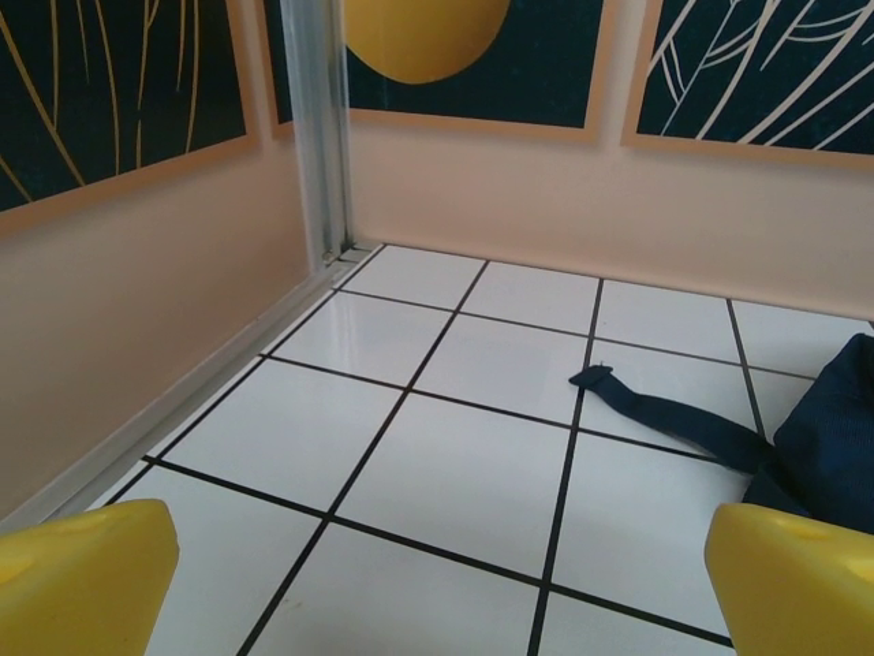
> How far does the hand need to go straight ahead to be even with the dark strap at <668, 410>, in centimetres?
It's 18.4 cm.
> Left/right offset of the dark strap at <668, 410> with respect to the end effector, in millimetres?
Around 129 mm to the right.
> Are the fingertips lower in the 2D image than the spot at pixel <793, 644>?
No.
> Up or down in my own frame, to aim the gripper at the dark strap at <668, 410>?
Shift down.
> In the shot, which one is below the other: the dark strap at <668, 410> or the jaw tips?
In the shot, the jaw tips are below the dark strap at <668, 410>.
